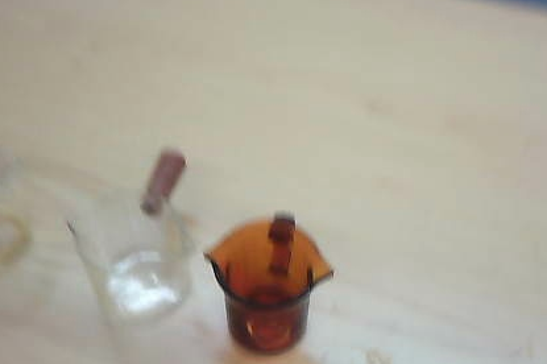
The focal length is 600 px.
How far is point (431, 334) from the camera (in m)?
0.375
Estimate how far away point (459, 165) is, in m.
0.465
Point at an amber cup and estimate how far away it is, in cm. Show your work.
Position in the image: (268, 265)
Edge pixels: (234, 230), (302, 333)
Size in pixels = √((302 - 234)² + (333 - 230)²) = 123 px
Real size ≈ 7.5 cm
Depth = focal length · real size / size in pixels = 600 · 7.5 / 123 = 36.6 cm
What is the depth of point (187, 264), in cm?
39.9
